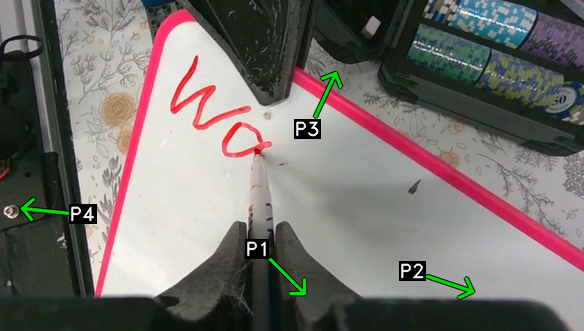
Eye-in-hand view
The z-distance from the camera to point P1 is 8 centimetres.
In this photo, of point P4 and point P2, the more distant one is point P4.
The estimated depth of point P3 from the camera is 43 centimetres.
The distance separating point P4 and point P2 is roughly 41 centimetres.
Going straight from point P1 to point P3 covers 38 centimetres.
